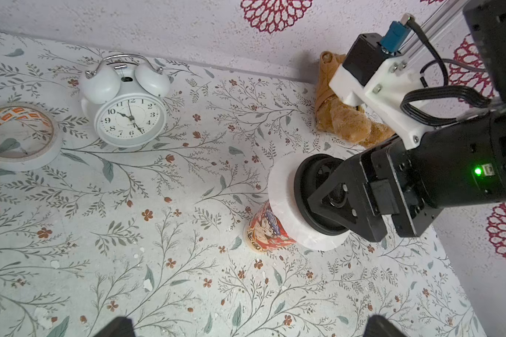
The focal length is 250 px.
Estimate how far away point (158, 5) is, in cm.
47.0
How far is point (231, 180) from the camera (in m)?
0.460
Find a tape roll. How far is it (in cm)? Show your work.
Position in the image: (16, 134)
Edge pixels: (16, 102), (16, 171)
Span in the image = 171 - 102 = 69 px
True span ≈ 9.8 cm
Distance from the camera = focal length · true span / span in the image = 250 · 9.8 / 69 = 35.5 cm
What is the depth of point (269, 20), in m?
0.554
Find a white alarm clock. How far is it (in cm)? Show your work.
Position in the image: (123, 88)
Edge pixels: (81, 104), (161, 97)
Span in the image = √((161 - 81)² + (104 - 97)²) = 80 px
True span ≈ 10.8 cm
Distance from the camera = focal length · true span / span in the image = 250 · 10.8 / 80 = 33.8 cm
